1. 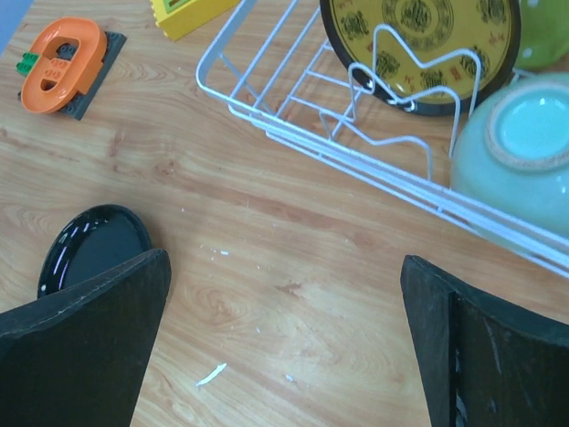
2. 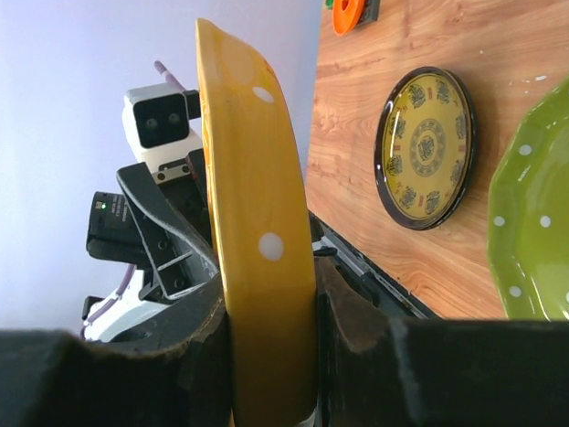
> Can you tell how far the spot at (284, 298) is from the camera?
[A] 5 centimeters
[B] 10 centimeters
B
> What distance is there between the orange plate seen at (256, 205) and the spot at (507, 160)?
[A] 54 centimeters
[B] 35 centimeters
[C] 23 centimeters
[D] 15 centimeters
C
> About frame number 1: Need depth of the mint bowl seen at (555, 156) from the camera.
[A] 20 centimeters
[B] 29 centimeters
A
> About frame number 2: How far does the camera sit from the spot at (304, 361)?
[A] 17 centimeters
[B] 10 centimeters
B
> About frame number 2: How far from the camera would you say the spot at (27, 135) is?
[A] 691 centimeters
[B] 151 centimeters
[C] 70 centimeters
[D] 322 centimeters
C
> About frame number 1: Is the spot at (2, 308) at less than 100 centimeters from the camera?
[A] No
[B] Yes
B
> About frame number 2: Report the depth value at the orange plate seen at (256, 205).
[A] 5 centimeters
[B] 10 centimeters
B
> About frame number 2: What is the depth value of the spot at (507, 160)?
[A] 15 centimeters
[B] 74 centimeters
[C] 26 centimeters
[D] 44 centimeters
C
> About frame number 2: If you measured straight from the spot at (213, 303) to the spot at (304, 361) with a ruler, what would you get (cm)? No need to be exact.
3 centimeters
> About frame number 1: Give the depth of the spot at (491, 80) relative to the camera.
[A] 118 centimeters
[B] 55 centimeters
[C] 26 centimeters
C
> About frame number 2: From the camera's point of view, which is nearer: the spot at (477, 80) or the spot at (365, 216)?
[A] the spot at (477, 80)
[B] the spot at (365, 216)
A
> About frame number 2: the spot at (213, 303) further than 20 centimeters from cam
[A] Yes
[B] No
B
